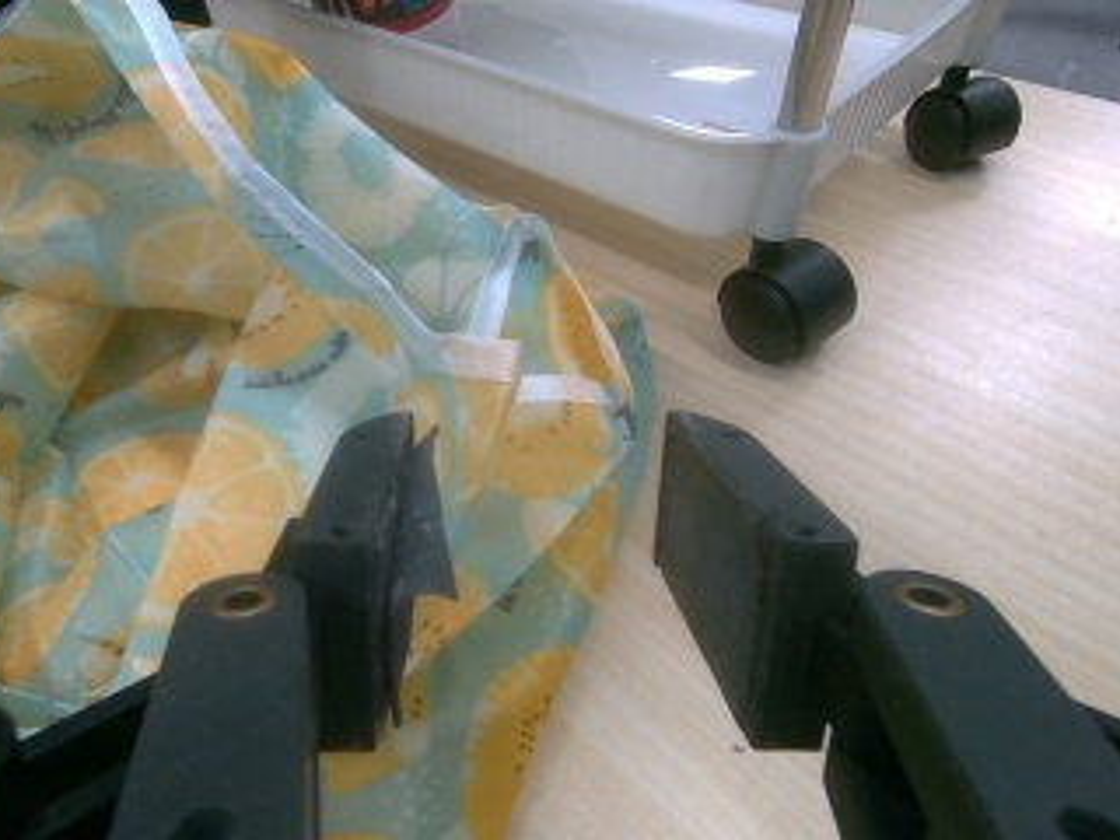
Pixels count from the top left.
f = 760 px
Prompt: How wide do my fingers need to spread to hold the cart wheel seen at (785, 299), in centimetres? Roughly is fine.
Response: 3

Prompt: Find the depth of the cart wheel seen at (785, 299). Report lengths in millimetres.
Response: 234

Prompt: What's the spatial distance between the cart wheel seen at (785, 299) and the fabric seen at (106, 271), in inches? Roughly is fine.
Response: 8

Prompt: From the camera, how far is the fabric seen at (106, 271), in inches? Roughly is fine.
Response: 9

